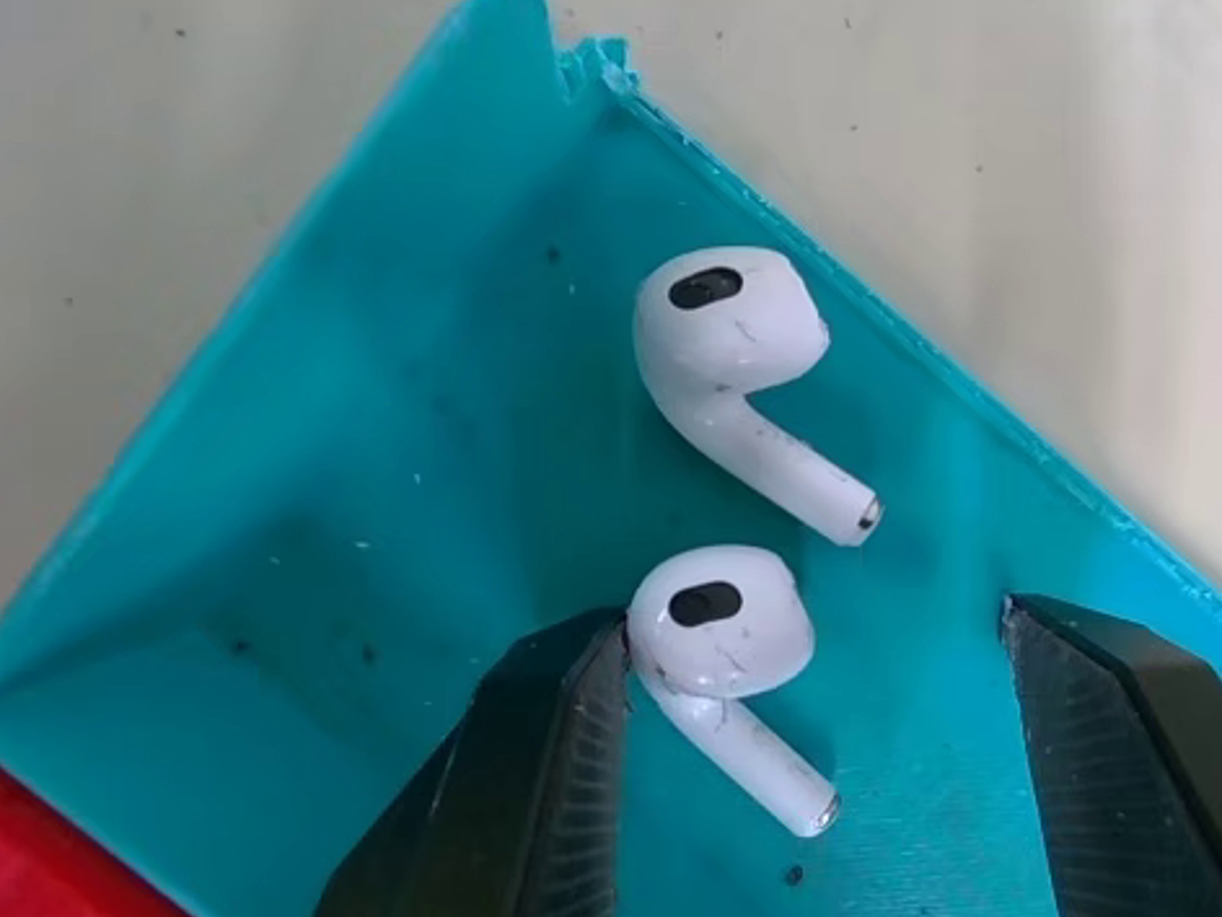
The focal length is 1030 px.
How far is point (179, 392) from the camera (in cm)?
7.4
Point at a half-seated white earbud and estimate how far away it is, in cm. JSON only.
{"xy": [728, 325], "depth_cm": 9.1}
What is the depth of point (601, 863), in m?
0.085
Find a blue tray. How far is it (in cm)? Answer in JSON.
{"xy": [410, 462], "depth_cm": 10.5}
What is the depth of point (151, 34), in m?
0.105
